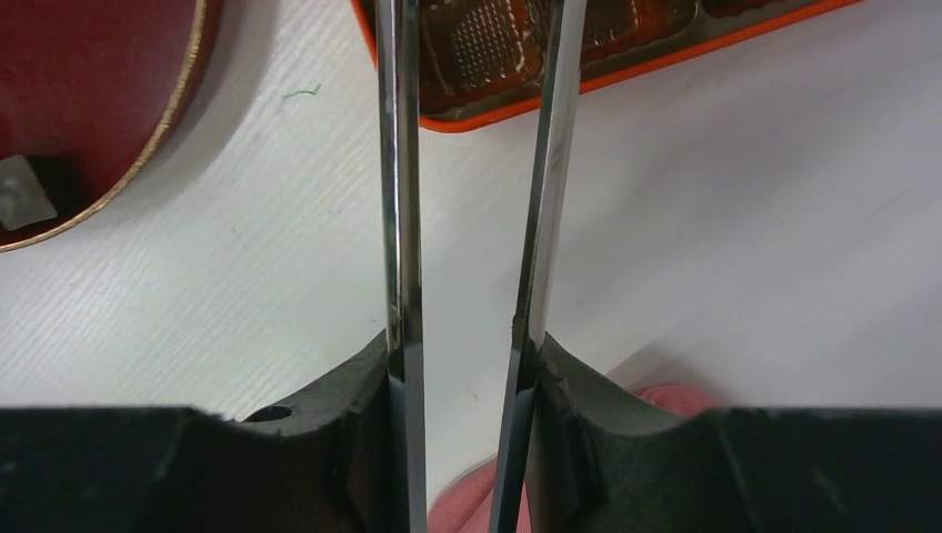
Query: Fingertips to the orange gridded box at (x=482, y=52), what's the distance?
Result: 10.2 cm
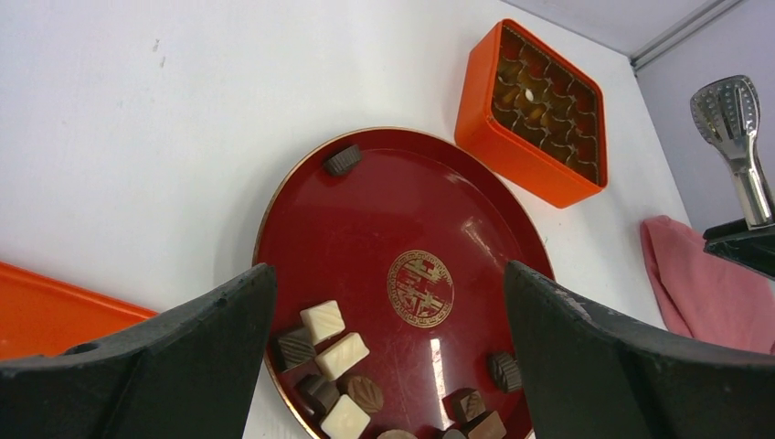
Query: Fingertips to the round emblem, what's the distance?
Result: 21.0 cm
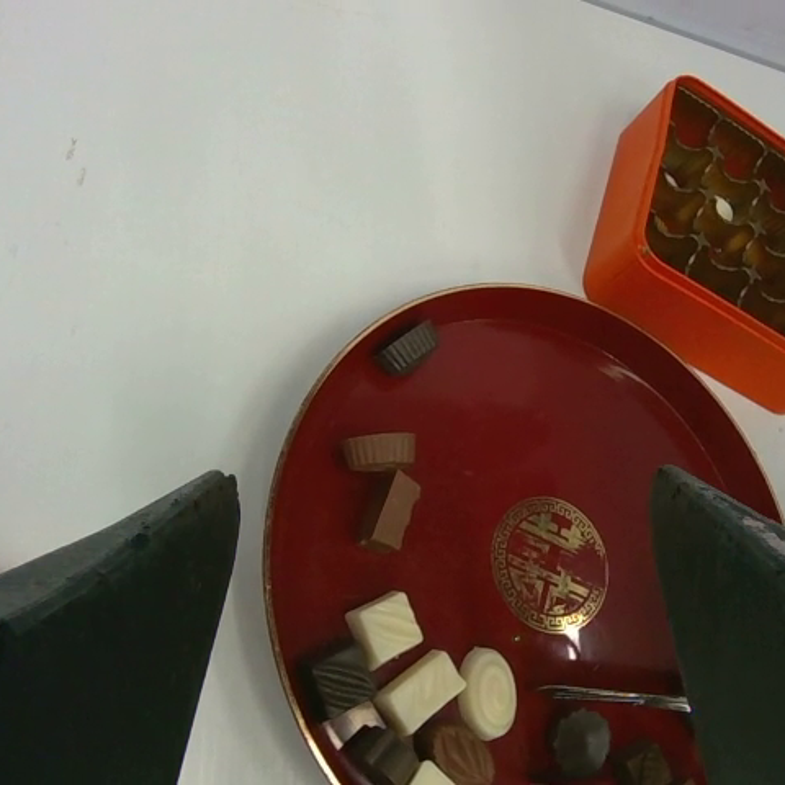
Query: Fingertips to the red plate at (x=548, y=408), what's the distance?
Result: 25.9 cm
